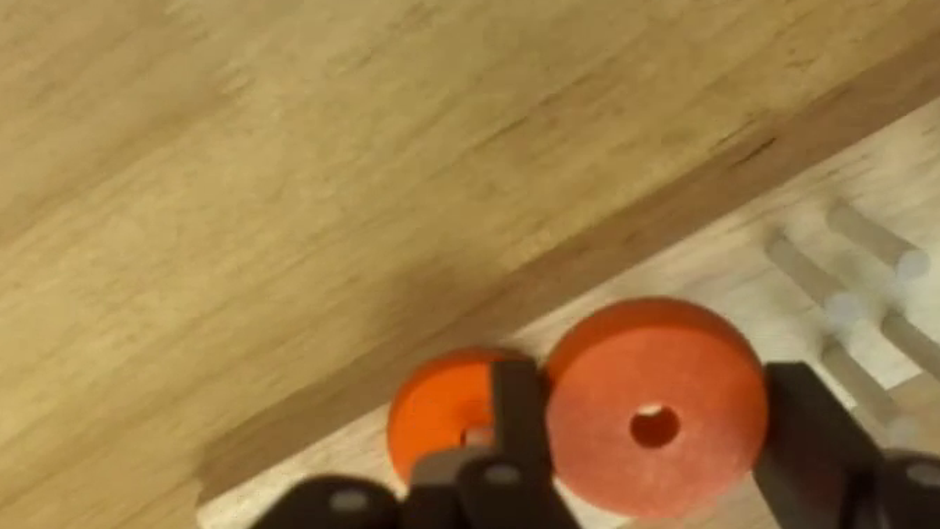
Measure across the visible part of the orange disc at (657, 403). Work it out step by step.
True span ≈ 3.5 cm
Edge pixels: (655, 297), (660, 516)
Span in the image = √((660 - 655)² + (516 - 297)²) = 219 px
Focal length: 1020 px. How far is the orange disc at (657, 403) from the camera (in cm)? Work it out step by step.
Distance = focal length · true span / span in the image = 1020 · 3.5 / 219 = 16.3 cm
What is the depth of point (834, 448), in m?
0.137
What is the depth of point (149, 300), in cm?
22.5
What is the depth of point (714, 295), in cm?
21.5
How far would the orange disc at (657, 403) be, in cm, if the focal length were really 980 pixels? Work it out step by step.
Distance = focal length · true span / span in the image = 980 · 3.5 / 219 = 15.7 cm
